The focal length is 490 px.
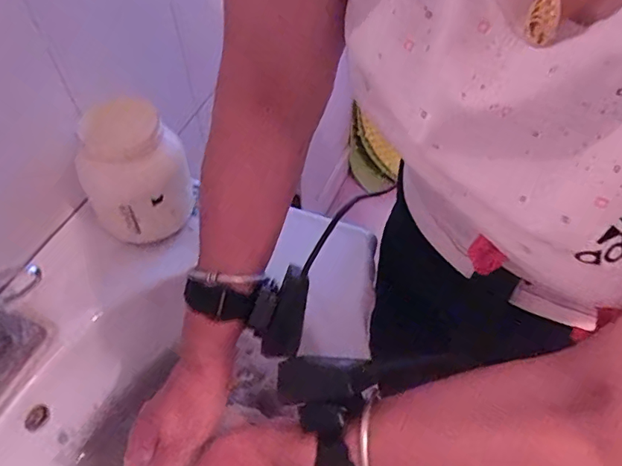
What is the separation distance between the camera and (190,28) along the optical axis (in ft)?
2.115

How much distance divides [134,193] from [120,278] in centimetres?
10.1

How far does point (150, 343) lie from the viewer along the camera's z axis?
1.748 ft

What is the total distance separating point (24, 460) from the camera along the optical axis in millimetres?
439

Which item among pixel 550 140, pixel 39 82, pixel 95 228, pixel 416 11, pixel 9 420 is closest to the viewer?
pixel 550 140

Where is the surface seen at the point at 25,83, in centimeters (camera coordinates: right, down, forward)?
(-28.2, -14.8, 47.7)

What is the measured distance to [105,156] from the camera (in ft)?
1.457

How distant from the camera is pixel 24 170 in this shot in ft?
1.738

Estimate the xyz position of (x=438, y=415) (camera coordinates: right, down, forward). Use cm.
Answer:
(7.7, 11.0, 29.6)

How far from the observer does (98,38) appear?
533mm

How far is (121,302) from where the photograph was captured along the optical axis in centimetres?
50.1

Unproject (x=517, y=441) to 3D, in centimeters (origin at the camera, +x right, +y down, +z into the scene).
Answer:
(10.6, 10.7, 25.5)

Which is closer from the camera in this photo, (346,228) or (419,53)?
(419,53)

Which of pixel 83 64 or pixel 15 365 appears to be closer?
pixel 15 365

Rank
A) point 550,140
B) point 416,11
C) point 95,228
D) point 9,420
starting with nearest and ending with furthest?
point 550,140 → point 416,11 → point 9,420 → point 95,228

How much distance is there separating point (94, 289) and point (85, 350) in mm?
62

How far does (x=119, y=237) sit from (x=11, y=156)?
13.7 centimetres

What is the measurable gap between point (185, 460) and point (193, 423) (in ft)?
0.095

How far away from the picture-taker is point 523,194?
0.656 ft

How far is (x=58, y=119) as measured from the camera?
54.0cm

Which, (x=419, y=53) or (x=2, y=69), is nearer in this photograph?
(x=419, y=53)

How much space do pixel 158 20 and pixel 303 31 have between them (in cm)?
35.3

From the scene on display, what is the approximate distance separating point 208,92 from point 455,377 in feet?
1.831
